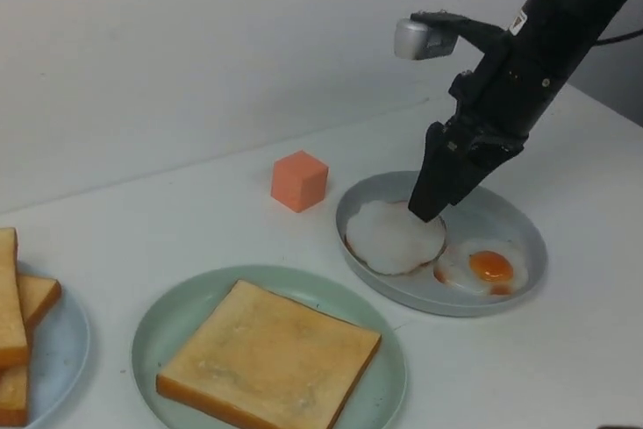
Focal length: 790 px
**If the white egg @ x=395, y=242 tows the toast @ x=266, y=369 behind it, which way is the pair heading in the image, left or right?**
right

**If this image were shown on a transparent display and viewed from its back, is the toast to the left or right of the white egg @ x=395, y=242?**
right

